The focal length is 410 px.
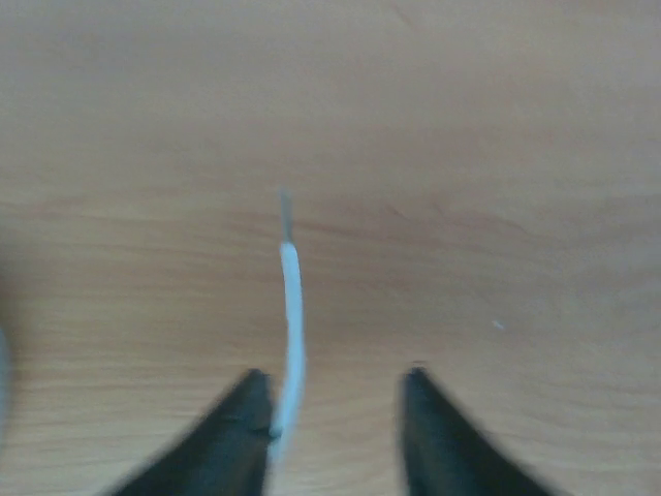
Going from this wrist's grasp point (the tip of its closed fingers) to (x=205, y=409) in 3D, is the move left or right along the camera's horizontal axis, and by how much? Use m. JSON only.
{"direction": "left", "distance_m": 0.056}

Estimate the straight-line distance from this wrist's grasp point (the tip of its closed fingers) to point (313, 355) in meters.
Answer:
0.096

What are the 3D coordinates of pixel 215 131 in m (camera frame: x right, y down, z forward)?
(-0.059, -0.058, 0.204)

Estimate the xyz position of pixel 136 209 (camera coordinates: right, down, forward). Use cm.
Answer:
(-9.1, -1.8, 18.9)

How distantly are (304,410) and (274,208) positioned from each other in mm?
97

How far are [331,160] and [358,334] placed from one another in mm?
90

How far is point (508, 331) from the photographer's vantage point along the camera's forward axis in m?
0.211

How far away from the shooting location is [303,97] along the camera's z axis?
21.8cm

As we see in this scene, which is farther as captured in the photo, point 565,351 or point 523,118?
point 523,118

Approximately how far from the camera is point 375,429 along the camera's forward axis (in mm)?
188

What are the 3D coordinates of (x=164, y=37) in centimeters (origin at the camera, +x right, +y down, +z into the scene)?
(-8.7, -11.0, 21.0)

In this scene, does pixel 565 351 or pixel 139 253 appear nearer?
pixel 139 253

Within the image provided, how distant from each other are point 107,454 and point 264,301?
89mm

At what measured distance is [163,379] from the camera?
0.574ft

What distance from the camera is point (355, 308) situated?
198 millimetres

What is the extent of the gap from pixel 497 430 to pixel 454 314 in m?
0.060

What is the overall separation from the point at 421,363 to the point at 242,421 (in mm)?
147

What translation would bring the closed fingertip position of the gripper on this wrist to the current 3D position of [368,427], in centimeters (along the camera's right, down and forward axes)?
(1.6, 5.0, 9.2)

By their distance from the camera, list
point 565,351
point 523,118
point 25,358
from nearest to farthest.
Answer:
point 25,358
point 565,351
point 523,118

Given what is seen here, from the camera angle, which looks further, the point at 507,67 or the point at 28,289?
the point at 507,67

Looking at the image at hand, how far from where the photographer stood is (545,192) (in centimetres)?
23.5

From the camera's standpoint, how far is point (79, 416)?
0.166m

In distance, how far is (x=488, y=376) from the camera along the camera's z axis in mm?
204

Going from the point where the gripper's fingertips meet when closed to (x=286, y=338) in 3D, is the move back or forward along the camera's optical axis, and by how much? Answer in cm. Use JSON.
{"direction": "forward", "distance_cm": 9.3}

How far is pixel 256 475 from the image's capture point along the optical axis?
8.0cm

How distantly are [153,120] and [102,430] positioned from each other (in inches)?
5.63

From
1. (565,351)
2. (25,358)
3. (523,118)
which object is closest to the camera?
(25,358)
